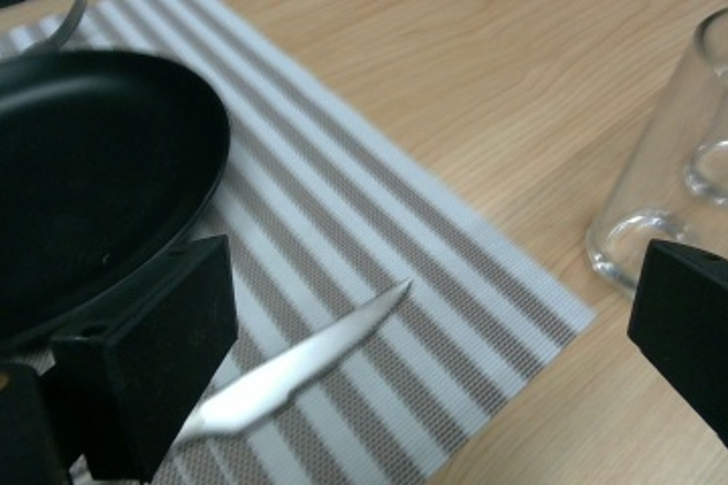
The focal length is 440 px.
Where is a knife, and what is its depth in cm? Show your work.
Location: (257, 395)
Edges: (283, 351), (303, 384)
Size in the image = sqrt((303 - 283)^2 + (384 - 351)^2) = 39 px
Physical size ≈ 1.7 cm
Depth = focal length * physical size / size in the image = 440 * 1.7 / 39 = 19.2 cm
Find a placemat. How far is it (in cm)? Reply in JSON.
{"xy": [342, 223], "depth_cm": 23.5}
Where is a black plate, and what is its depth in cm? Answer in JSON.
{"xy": [96, 126], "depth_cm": 26.7}
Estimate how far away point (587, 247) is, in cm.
22.2
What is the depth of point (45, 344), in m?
0.196
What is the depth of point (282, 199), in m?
0.246
